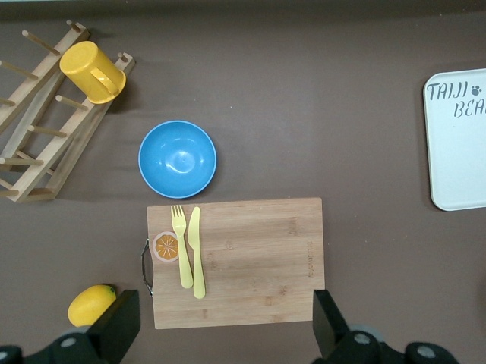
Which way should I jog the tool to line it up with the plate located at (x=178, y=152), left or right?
Left.
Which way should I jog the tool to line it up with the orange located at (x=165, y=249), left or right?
Left.
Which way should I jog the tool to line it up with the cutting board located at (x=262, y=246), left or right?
Right.
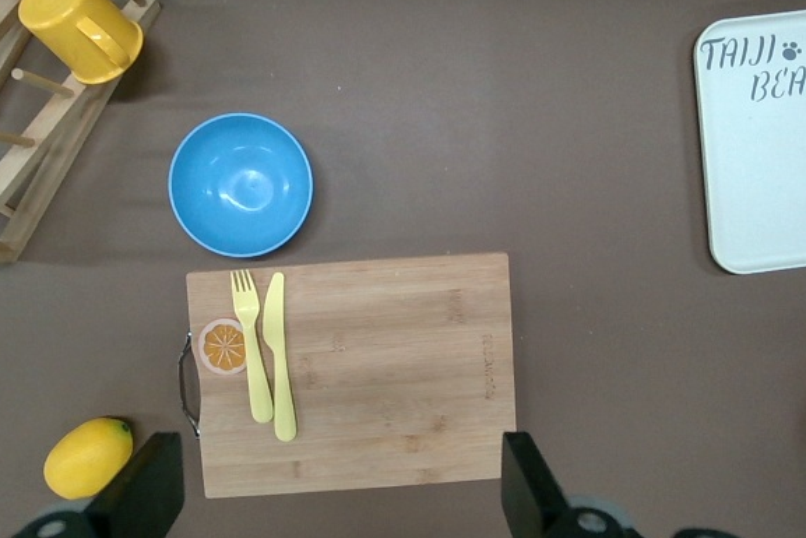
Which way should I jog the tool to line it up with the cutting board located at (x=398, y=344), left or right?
Right.
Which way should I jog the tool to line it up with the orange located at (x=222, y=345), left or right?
Left.
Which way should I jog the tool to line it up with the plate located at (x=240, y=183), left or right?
Left.
